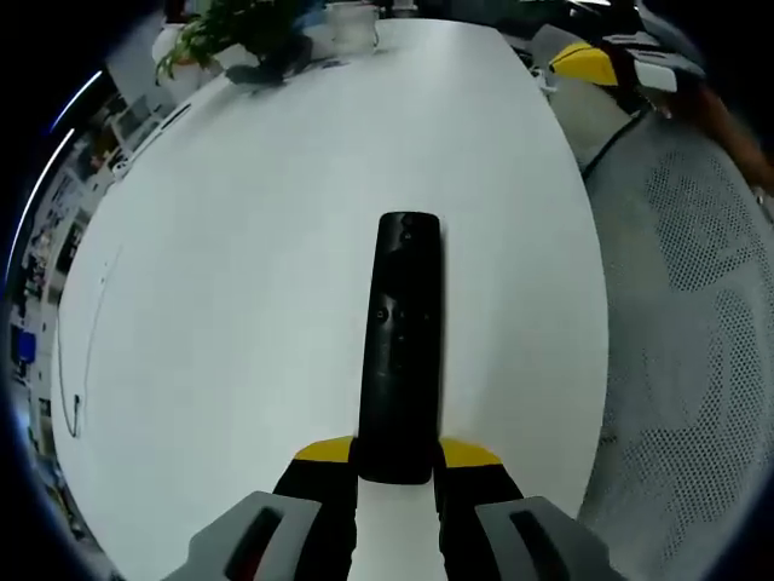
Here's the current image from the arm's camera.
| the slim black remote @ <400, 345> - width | 3.7cm |
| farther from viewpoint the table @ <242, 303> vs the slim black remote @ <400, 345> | the table |
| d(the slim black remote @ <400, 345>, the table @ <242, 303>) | 12.0cm |
